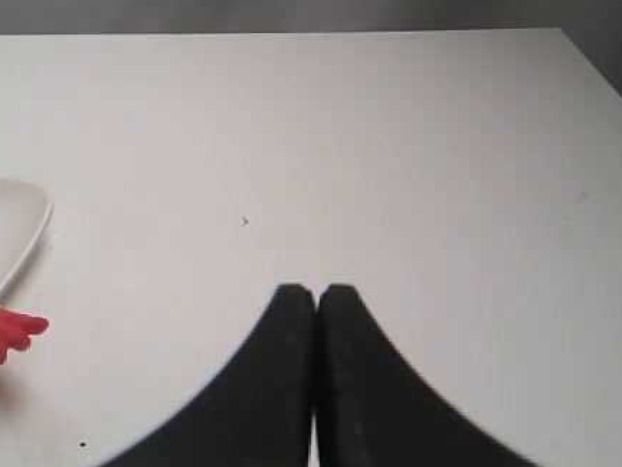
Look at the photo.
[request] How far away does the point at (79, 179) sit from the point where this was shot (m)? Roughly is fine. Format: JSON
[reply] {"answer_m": 0.47}
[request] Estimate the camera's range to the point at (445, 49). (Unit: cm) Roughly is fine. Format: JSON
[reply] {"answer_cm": 65}
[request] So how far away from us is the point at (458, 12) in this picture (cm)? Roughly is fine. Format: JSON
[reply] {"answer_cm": 87}
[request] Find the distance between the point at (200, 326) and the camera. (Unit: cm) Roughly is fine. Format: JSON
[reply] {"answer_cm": 37}
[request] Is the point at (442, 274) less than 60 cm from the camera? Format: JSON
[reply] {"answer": true}
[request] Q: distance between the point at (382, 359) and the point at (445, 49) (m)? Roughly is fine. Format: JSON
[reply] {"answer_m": 0.60}
